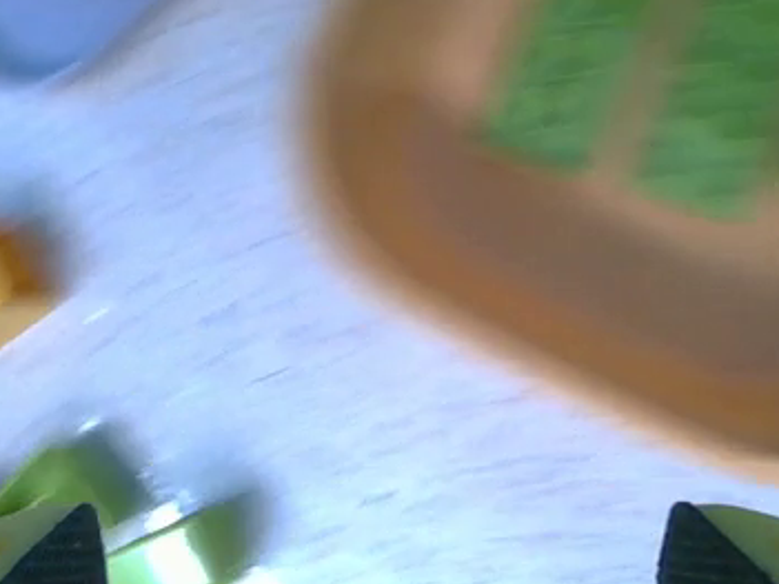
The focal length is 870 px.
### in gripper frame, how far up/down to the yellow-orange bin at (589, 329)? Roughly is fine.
Down by 6 centimetres.

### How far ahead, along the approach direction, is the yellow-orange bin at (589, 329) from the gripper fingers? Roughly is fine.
13 centimetres.

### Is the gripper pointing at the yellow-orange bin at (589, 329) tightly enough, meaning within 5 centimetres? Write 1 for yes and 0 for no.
0

